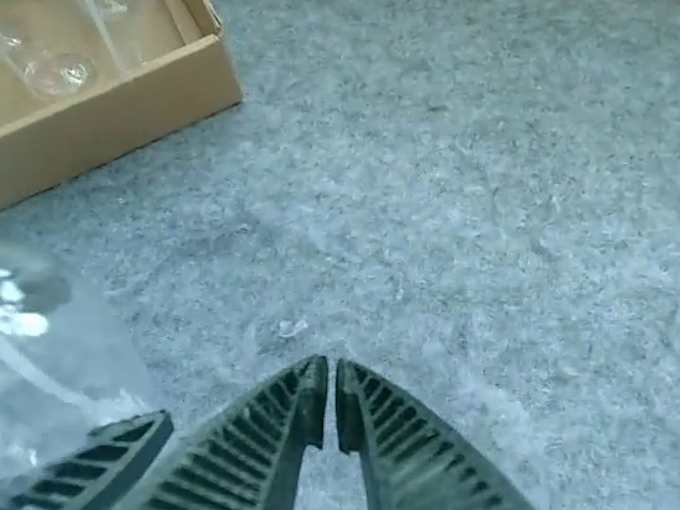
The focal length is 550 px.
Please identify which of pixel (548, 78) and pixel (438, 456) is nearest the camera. pixel (438, 456)
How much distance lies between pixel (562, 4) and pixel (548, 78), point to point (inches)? 2.0
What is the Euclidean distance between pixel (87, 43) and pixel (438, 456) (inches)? 12.0
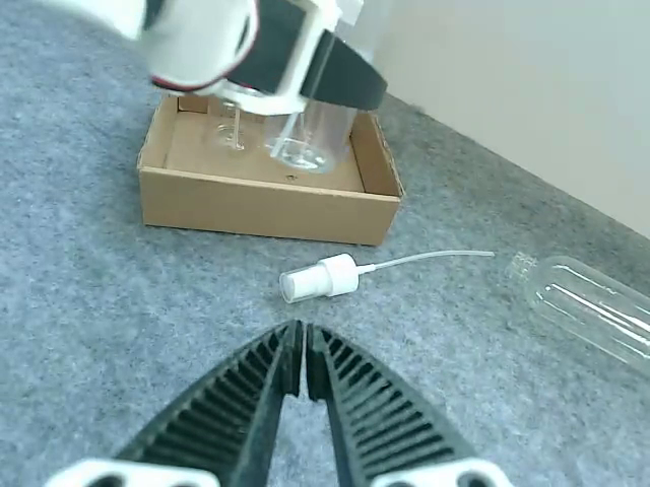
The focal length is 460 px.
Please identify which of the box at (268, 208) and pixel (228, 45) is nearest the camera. pixel (228, 45)
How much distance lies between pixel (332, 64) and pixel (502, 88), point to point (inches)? 12.9
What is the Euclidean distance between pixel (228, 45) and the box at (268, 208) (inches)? 5.7
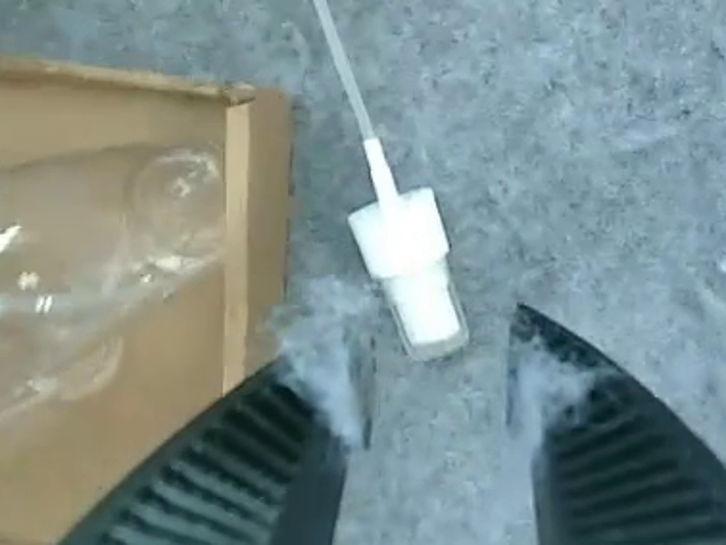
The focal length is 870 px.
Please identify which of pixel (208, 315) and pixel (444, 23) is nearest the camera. pixel (444, 23)
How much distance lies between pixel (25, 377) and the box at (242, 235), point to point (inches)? 4.3
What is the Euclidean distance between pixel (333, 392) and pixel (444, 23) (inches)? 5.2
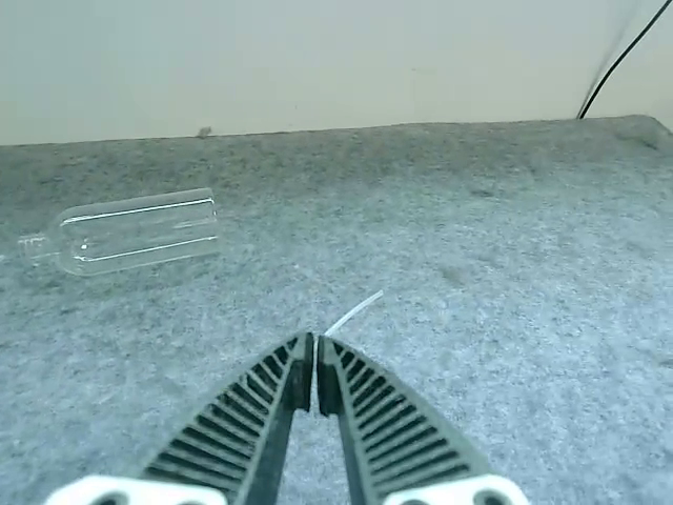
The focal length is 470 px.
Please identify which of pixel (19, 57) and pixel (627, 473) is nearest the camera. pixel (627, 473)
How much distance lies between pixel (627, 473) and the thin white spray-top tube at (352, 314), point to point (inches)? 5.9
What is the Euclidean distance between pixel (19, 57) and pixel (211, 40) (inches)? 5.8
